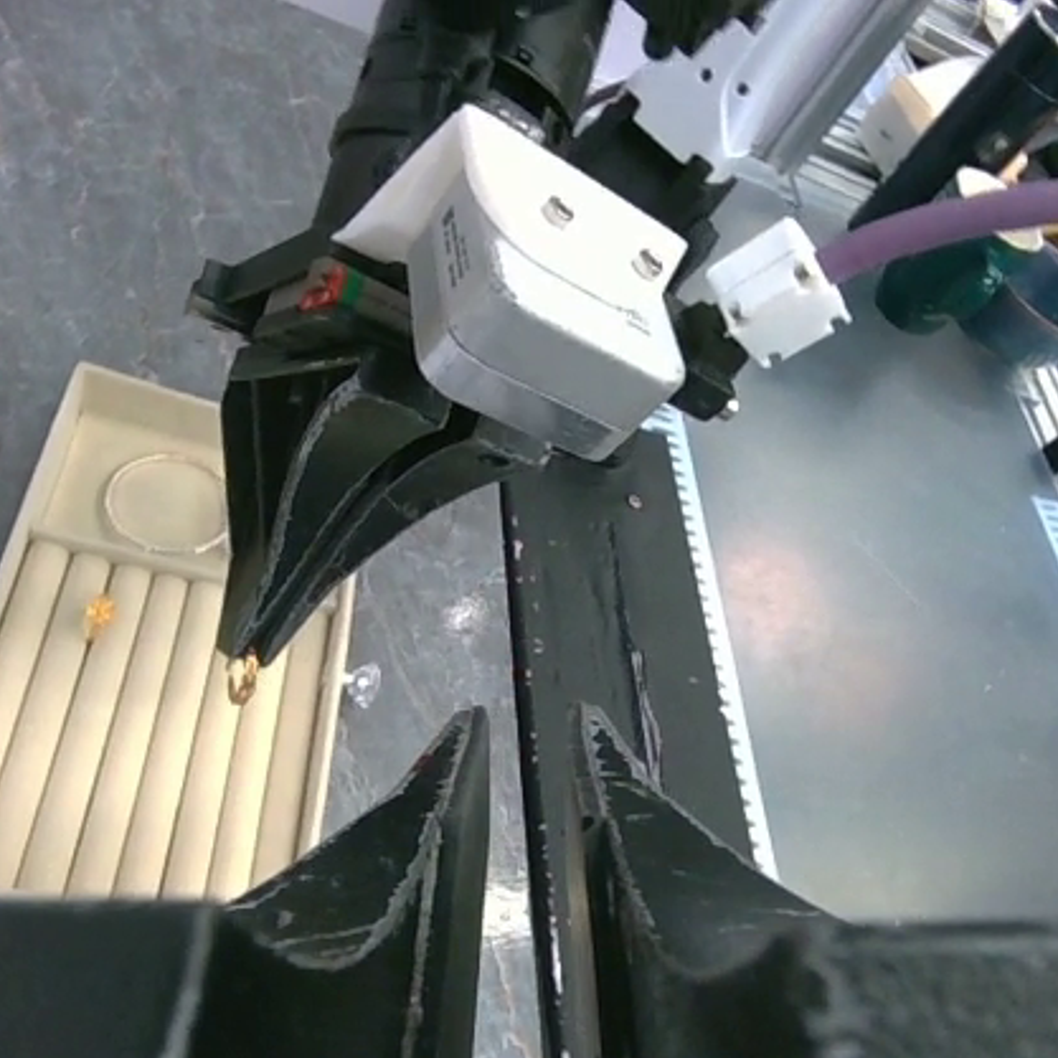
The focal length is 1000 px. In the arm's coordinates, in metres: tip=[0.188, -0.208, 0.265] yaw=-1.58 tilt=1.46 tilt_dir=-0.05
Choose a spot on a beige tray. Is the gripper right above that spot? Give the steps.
Beige tray: pixel (90, 762)
Where the gripper would land: (235, 1029)
Gap right in the picture ~ -0.068 m
Gap up in the picture ~ 0.083 m
Picture right, in the arm's axes = (cos(yaw), sin(yaw)) = (cos(-1.58), sin(-1.58)) = (-0.009, -1.000)
Picture up, in the arm's axes = (-sin(yaw), cos(yaw)) = (1.000, -0.009)
Move = gap right * picture right + gap up * picture up = -0.068 * (-0.009, -1.000) + 0.083 * (1.000, -0.009) = (0.084, 0.067) m
Target = tip + move = (0.188, -0.208) + (0.084, 0.067) = (0.272, -0.141) m
Length of the move = sqrt(0.084**2 + 0.067**2) = 0.107 m
Lined up (within 0.02 m)? 0.107 >= 0.02, so no
